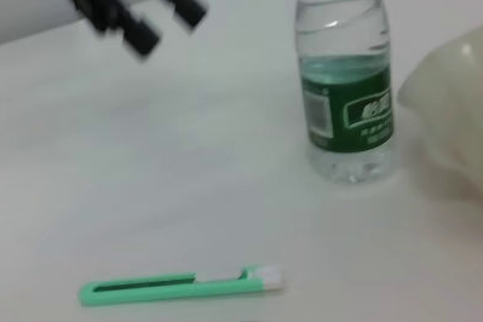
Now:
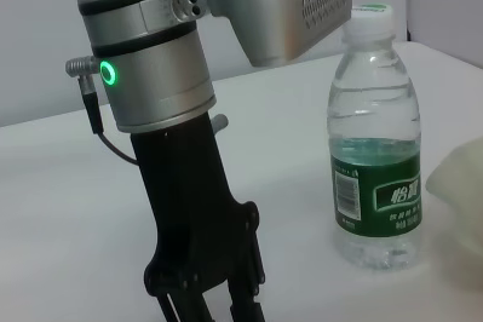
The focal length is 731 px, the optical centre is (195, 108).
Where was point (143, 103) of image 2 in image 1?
moved
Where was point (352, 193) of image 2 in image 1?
[323, 111]
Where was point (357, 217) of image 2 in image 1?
[329, 134]
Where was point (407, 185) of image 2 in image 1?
[377, 100]
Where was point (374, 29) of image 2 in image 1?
out of view
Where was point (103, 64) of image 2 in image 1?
moved
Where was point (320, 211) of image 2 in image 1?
[293, 124]
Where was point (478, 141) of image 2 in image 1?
[450, 43]
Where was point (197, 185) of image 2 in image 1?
moved
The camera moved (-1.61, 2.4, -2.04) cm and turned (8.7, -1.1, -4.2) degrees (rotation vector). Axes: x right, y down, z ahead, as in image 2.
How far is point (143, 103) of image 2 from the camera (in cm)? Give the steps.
Same point in image 1: it moved, so can't triangulate
Estimated depth ≈ 37.6 cm
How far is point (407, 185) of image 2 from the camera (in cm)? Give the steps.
Same point in image 1: (377, 100)
Lens distortion: small
Corrected for the turn = (377, 100) rotated by (-8.7, 1.1, 4.2) degrees = (390, 226)
Disparity in y = 226 - 185 = 41 px
Pixels from centre = 226 - 108 = 118 px
Depth = (focal length · move down - pixels from centre · move ahead) / disparity = (731 · 2.4 - 118 · (-2.04)) / 41 = (1754.4 - (-240.72)) / 41 = 1995.12 / 41 = 48.7 cm
